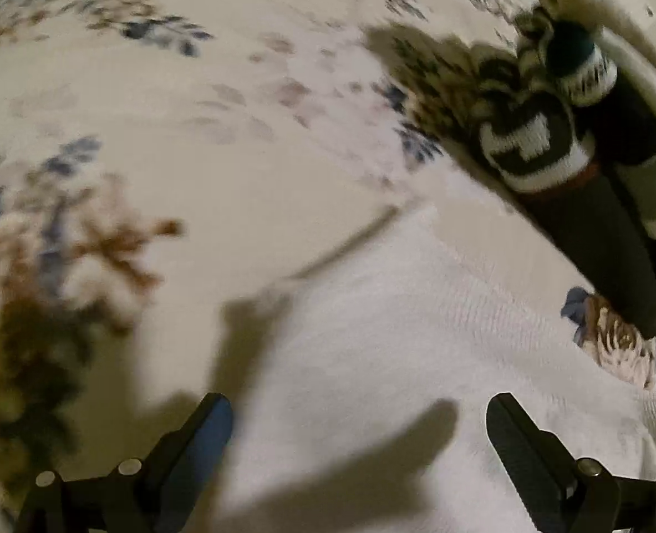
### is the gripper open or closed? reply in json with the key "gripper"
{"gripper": "open"}

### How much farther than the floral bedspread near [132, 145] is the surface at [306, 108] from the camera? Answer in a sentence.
Depth difference is 4.4 cm.

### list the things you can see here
white cloth, dark patterned knitwear, floral fabric, gripper fingers

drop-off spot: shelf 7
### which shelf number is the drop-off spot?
shelf 7

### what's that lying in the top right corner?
it looks like dark knitted fabric with white patterns, maybe socks.

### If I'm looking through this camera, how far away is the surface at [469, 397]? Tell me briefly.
About 16.1 cm.

